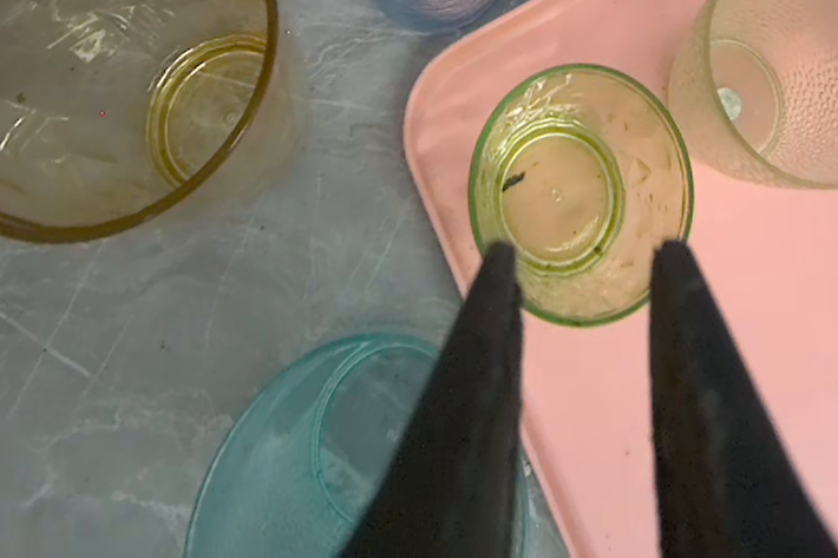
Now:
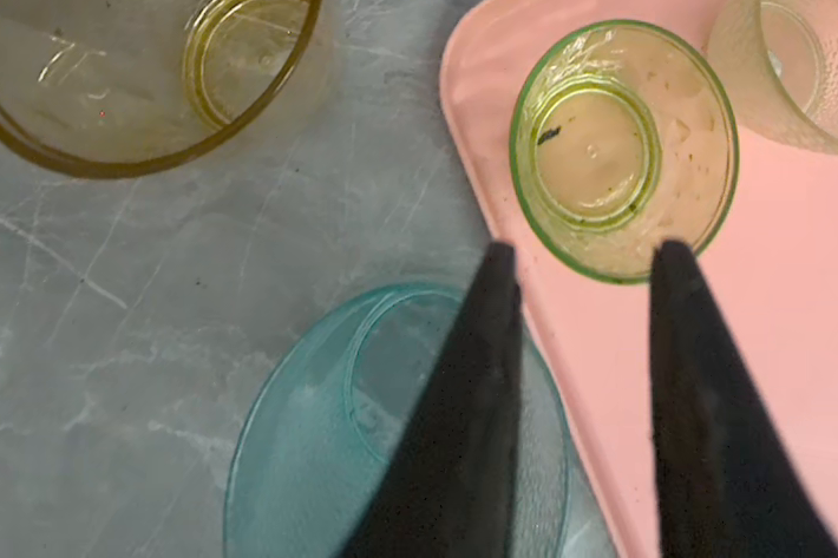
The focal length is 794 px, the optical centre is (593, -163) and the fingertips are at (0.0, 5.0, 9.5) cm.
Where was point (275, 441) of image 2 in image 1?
[235, 501]
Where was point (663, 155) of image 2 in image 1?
[626, 196]
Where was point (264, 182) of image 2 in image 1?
[230, 240]
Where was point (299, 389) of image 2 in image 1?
[261, 446]
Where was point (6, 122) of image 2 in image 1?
out of view
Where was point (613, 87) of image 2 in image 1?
[575, 130]
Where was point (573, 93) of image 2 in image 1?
[536, 138]
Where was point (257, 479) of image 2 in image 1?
[215, 539]
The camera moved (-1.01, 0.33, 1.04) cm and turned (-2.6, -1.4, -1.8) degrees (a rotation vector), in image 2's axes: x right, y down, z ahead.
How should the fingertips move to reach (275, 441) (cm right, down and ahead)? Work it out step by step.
Same point in image 1: (235, 501)
Lens distortion: small
With the camera's turn undone = (235, 501) rotated by (2.6, 1.4, 1.8) degrees = (251, 425)
Disparity in x = 251 − 275 = -24 px
Pixels from centre = 251 − 593 = -342 px
Depth = (focal length × move right − pixels from centre × move ahead) / disparity = (794 × (-1.01) − (-342) × 1.04) / (-24) = (-801.94 − (-355.68)) / (-24) = -446.26 / (-24) = 18.6 cm
Right of the camera ≈ -7.4 cm
Down from the camera ≈ 13.3 cm
Offset = (right, down, depth) − fingertips = (-7.4, 13.3, 18.6) − (0.0, 5.0, 9.5) = (-7.4, 8.3, 9.1) cm
Would the fingertips close on that exact spot? no
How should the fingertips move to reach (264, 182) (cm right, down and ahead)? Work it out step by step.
Same point in image 1: (230, 240)
Lens distortion: small
With the camera's turn undone = (230, 240) rotated by (2.6, 1.4, 1.8) degrees = (249, 181)
Disparity in x = 249 − 264 = -15 px
Pixels from centre = 249 − 593 = -344 px
Depth = (focal length × move right − pixels from centre × move ahead) / disparity = (794 × (-1.01) − (-344) × 1.04) / (-15) = (-801.94 − (-357.76)) / (-15) = -444.18 / (-15) = 29.6 cm
Right of the camera ≈ -12.2 cm
Down from the camera ≈ 12.1 cm
Offset = (right, down, depth) − fingertips = (-12.2, 12.1, 29.6) − (0.0, 5.0, 9.5) = (-12.2, 7.1, 20.1) cm
Would the fingertips close on that exact spot? no
